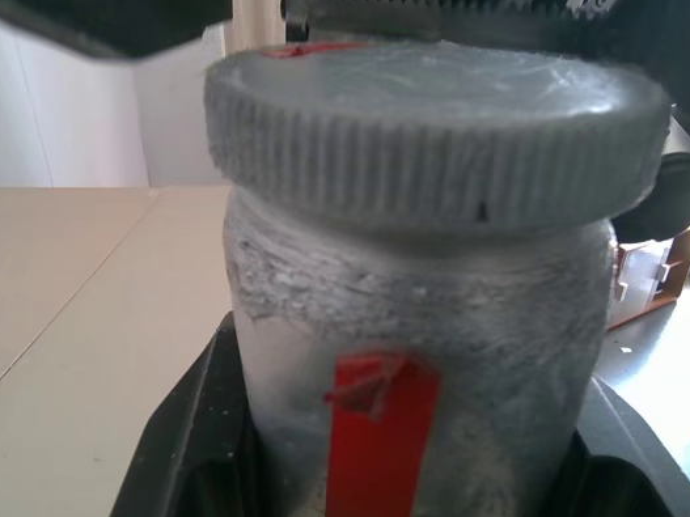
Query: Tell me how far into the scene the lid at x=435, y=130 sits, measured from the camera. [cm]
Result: About 5.1 centimeters.
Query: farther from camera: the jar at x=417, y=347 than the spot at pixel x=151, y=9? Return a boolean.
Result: False
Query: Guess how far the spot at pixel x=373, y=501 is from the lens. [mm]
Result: About 58 millimeters.
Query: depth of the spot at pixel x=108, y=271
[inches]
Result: About 18.1 inches.
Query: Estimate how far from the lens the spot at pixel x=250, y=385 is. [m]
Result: About 0.061 meters.
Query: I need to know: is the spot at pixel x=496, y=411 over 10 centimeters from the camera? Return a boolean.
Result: False
